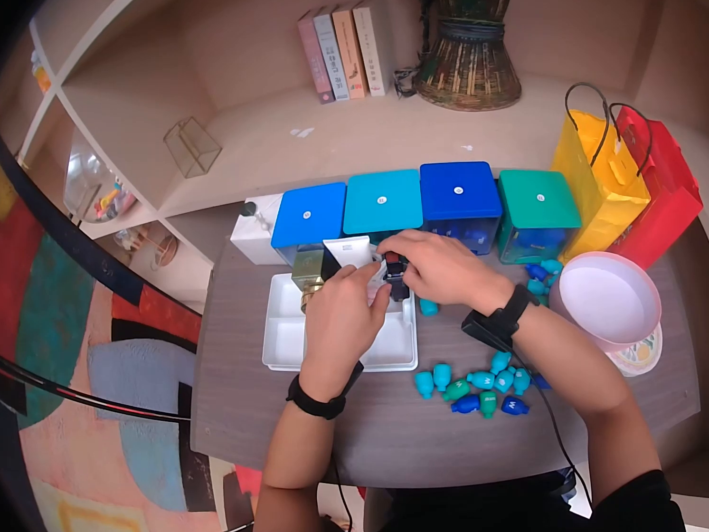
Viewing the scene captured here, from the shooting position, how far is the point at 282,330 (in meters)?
0.52

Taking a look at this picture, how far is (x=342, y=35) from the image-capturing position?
1.848ft

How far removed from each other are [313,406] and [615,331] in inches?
18.75

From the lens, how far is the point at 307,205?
1.597 ft

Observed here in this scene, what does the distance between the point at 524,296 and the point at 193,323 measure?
99.7cm

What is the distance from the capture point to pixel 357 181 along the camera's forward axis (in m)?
0.48

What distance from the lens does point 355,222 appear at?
0.44m

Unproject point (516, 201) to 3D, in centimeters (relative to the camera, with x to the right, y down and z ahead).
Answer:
(24.3, -10.1, 38.9)

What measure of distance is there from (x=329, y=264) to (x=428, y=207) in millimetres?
171

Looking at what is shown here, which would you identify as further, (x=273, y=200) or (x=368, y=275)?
(x=273, y=200)

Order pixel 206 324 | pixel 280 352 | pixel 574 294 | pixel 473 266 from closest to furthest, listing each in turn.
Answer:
pixel 473 266 → pixel 574 294 → pixel 280 352 → pixel 206 324

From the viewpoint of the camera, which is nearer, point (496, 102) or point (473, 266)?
point (473, 266)

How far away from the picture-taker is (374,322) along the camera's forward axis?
31.9 centimetres

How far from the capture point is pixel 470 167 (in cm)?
44.1

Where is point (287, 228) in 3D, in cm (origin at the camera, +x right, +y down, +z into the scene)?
(-11.2, -6.2, 47.7)

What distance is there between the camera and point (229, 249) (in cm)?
66.3

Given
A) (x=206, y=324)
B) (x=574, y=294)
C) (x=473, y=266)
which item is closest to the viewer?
(x=473, y=266)

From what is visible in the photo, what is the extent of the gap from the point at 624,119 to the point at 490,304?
412 mm

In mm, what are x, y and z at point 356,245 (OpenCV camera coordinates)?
(2, -26, 382)

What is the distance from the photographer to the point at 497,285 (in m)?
0.30

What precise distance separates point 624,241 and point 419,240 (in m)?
0.35

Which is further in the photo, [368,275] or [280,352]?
[280,352]

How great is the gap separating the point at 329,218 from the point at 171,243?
1.52 meters
